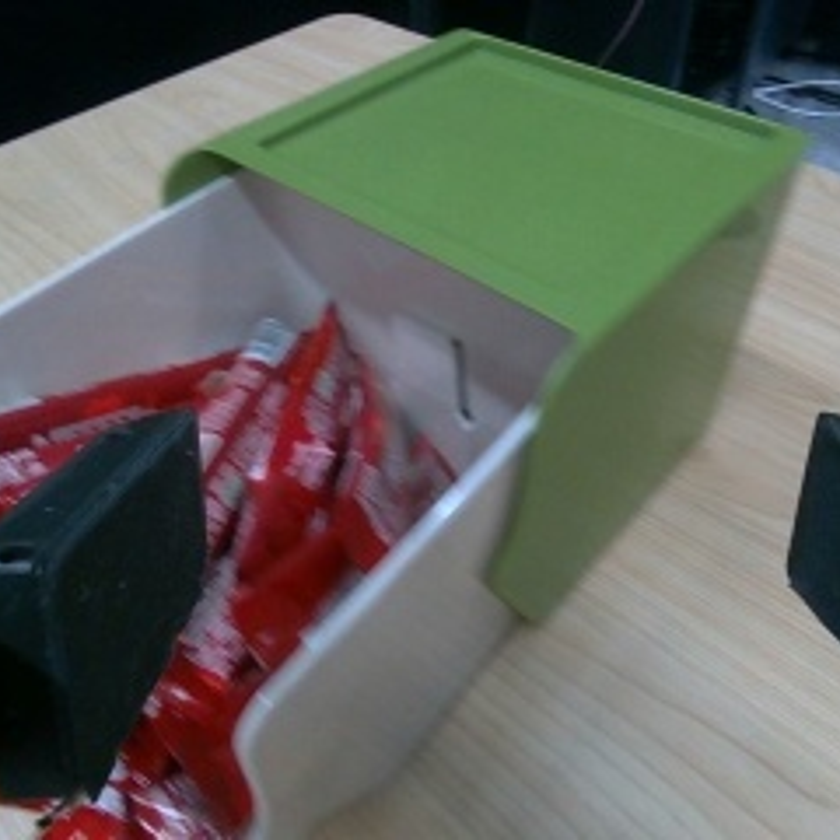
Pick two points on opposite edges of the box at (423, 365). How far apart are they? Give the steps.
Real size ≈ 17.8 cm
Edges: (229, 133), (589, 563)
Apparent size = sqrt((589 - 229)^2 + (563 - 133)^2) = 561 px
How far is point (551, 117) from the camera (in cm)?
24.4
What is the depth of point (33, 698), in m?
0.063
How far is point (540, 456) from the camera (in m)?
0.175
